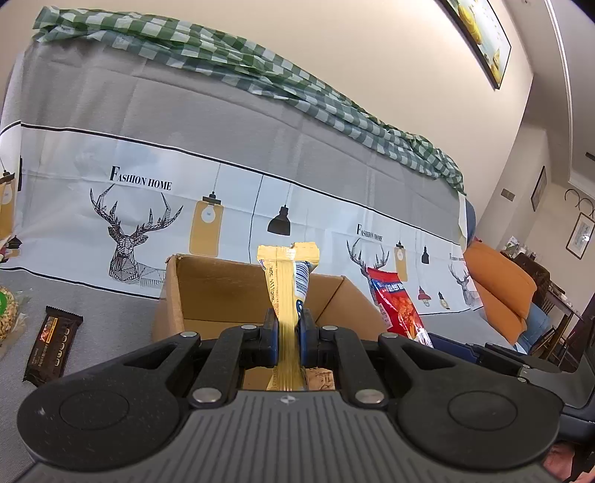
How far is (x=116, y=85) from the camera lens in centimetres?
36.7

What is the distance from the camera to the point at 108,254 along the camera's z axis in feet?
1.335

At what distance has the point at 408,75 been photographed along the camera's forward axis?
82.8cm

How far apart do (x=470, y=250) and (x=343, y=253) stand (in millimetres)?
939

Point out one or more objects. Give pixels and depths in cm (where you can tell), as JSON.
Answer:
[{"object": "open cardboard box", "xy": [208, 282], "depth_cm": 33.2}, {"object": "deer-print cover", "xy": [134, 230], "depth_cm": 45.1}, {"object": "orange cushion", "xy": [498, 290], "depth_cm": 99.5}, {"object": "red bag", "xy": [398, 305], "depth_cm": 21.8}, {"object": "dark chocolate bar", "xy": [52, 344]}, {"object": "yellow snack packet", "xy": [288, 282], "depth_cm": 13.7}]

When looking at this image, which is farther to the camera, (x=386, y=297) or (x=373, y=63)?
(x=373, y=63)

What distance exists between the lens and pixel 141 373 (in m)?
0.064

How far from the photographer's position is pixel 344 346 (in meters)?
0.088

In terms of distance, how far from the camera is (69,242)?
36.7 cm

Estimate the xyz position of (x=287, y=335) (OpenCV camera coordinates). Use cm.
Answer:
(-0.1, 3.9, 12.2)

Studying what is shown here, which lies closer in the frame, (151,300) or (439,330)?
(151,300)

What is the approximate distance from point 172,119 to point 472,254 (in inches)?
54.34

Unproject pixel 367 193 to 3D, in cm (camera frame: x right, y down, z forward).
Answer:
(22.0, -16.1, 75.3)

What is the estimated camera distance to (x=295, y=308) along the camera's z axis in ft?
0.423

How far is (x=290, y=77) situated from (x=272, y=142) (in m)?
0.168

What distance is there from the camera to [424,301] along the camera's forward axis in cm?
82.2

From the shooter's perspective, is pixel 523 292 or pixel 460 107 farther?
pixel 460 107

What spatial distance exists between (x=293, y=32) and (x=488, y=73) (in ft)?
4.163
